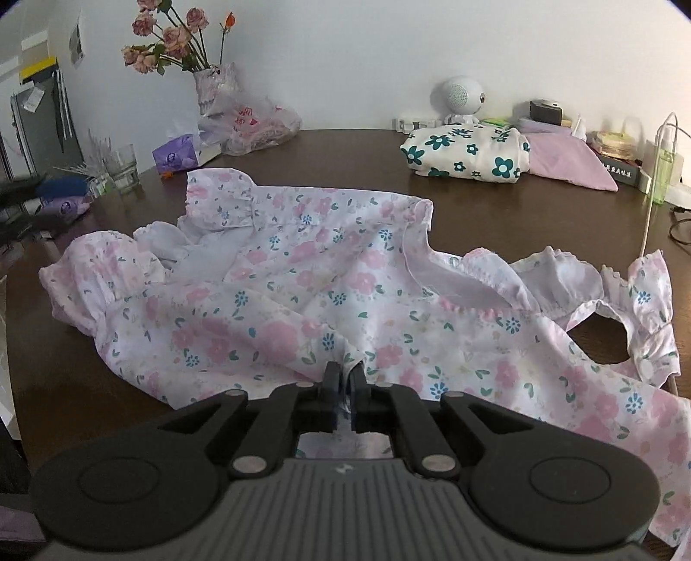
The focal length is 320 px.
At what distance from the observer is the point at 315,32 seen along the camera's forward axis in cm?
58.2

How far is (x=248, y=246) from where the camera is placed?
0.26 metres

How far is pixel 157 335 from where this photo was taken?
18.1cm

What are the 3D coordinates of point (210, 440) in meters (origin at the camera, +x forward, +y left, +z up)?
(0.060, 0.030, -0.032)

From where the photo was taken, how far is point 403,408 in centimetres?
7.9

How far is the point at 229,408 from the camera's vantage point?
0.07 m

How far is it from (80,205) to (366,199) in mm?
770

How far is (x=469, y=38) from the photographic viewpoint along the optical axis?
447 mm

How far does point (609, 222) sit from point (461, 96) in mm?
359

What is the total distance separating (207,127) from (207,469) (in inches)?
30.18

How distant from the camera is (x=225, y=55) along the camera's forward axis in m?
0.71

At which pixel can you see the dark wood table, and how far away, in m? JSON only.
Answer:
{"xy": [354, 160], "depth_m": 0.491}

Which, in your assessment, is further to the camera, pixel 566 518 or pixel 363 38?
pixel 363 38

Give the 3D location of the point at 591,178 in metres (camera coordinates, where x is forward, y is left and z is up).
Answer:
(0.343, -0.352, 0.163)

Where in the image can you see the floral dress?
(302, 302)

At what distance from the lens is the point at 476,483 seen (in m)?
0.05

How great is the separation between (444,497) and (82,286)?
0.917 feet

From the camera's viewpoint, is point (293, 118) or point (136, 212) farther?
point (293, 118)

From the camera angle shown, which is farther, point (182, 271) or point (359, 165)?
point (359, 165)
